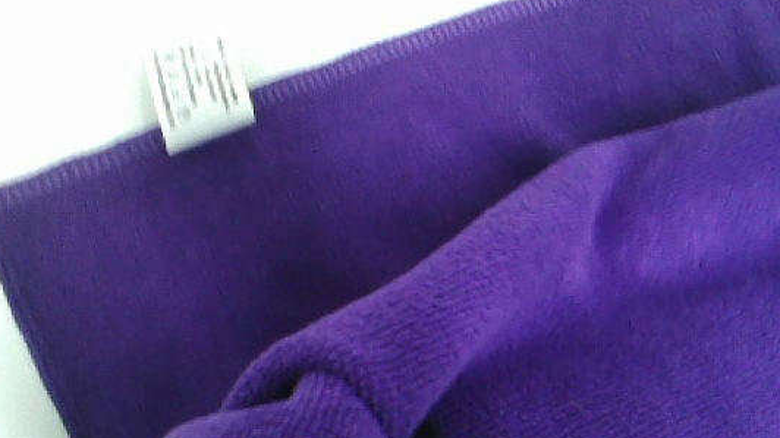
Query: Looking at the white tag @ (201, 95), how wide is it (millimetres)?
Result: about 25 mm
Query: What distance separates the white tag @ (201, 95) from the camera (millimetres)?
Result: about 200 mm
